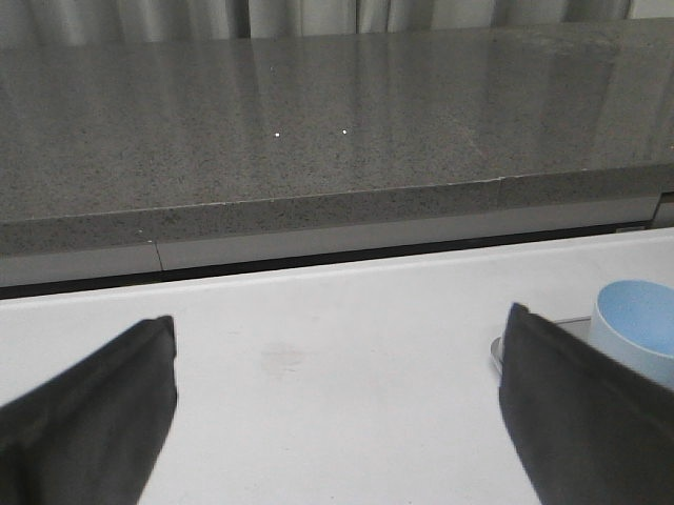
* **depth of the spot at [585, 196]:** 0.589 meters.
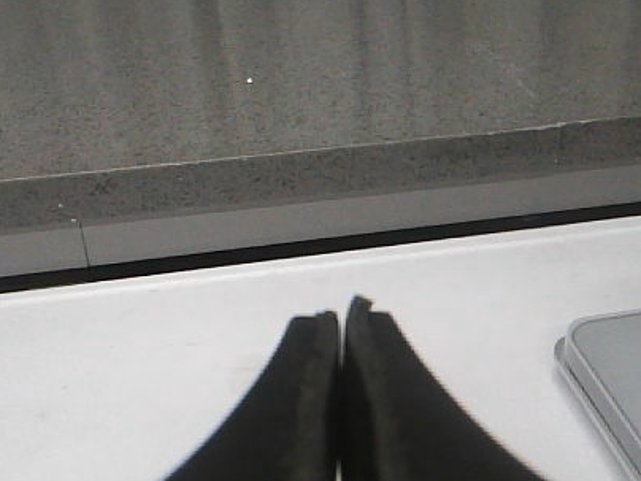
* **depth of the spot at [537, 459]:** 0.450 meters.
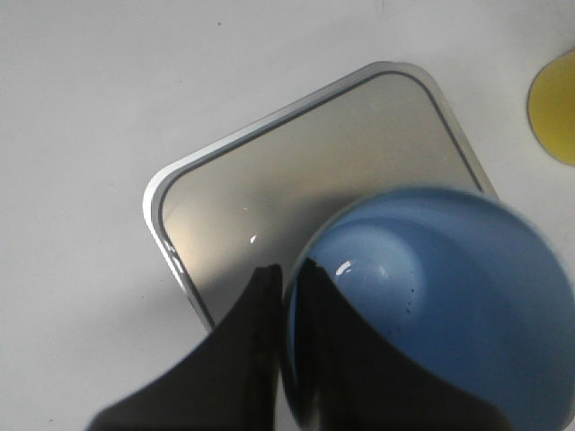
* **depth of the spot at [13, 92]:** 0.209 meters.
